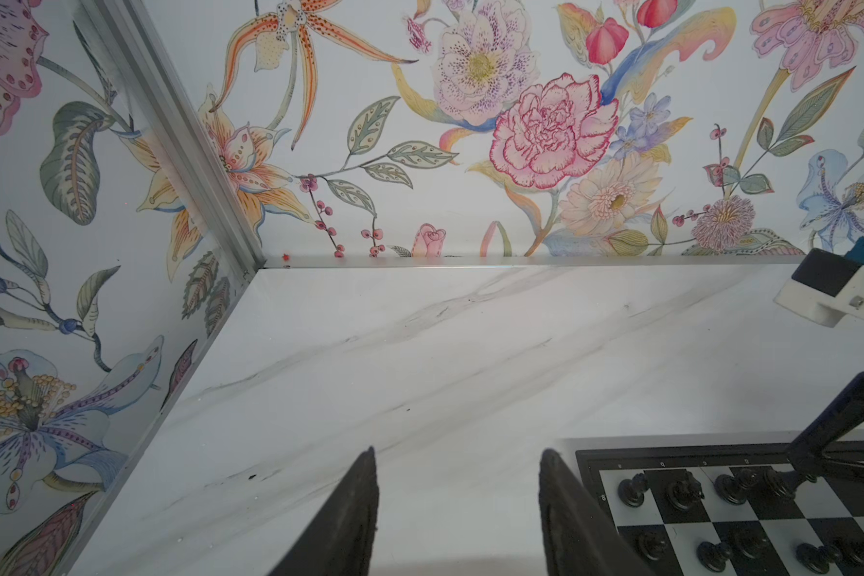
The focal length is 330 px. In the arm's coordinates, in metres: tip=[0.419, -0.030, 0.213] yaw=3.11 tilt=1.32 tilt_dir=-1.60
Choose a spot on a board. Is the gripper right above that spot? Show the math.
Board: at (835, 509)
Going straight down, the gripper lands: below the picture
Error right in the picture ≈ 0.287 m
Error up in the picture ≈ 0.041 m
Picture right, in the arm's axes = (cos(yaw), sin(yaw)) = (cos(3.11), sin(3.11)) = (-1.000, 0.032)
Picture up, in the arm's axes = (-sin(yaw), cos(yaw)) = (-0.032, -1.000)
Move = error right × picture right + error up × picture up = 0.287 × (-1.000, 0.032) + 0.041 × (-0.032, -1.000) = (-0.288, -0.032) m
New position = tip + move = (0.419, -0.030) + (-0.288, -0.032) = (0.131, -0.062) m
Length of the move = √((-0.288)² + (-0.032)²) = 0.290 m
Lined up (within 0.02 m)? 0.290 ≥ 0.02, so no
